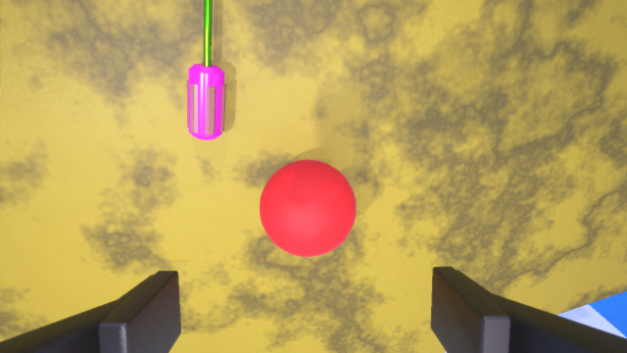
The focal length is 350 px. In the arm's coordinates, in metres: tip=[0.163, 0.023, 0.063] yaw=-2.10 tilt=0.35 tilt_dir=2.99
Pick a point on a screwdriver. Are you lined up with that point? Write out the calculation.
Screwdriver: at (206, 89)
Going straight down, the gripper lands at: (277, 144)
Gap right in the picture ≈ -0.042 m
Gap up in the picture ≈ 0.045 m
Picture right, in the arm's axes = (cos(yaw), sin(yaw)) = (cos(-2.10), sin(-2.10)) = (-0.505, -0.863)
Picture up, in the arm's axes = (-sin(yaw), cos(yaw)) = (0.863, -0.505)
Move = gap right × picture right + gap up × picture up = -0.042 × (-0.505, -0.863) + 0.045 × (0.863, -0.505) = (0.060, 0.014) m
Goal = tip + move = (0.163, 0.023) + (0.060, 0.014) = (0.223, 0.037) m
Distance to move = √(0.060² + 0.014²) = 0.062 m
Lined up (within 0.02 m)? 0.062 ≥ 0.02, so no
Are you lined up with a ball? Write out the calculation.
Ball: at (308, 208)
Going straight down, the gripper lands at: (277, 144)
Gap right in the picture ≈ 0.013 m
Gap up in the picture ≈ -0.018 m
Picture right, in the arm's axes = (cos(yaw), sin(yaw)) = (cos(-2.10), sin(-2.10)) = (-0.505, -0.863)
Picture up, in the arm's axes = (-sin(yaw), cos(yaw)) = (0.863, -0.505)
Move = gap right × picture right + gap up × picture up = 0.013 × (-0.505, -0.863) + (-0.018) × (0.863, -0.505) = (-0.022, -0.002) m
Goal = tip + move = (0.163, 0.023) + (-0.022, -0.002) = (0.141, 0.021) m
Distance to move = √((-0.022)² + (-0.002)²) = 0.022 m
Lined up (within 0.02 m)? 0.022 ≥ 0.02, so no
